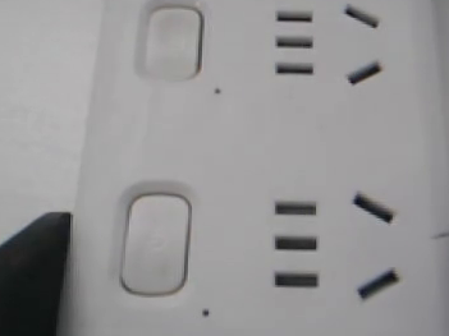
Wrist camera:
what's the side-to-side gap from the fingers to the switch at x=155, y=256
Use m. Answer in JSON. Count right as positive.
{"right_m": -0.020}
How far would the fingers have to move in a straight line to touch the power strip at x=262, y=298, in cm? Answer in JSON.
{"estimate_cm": 1.3}
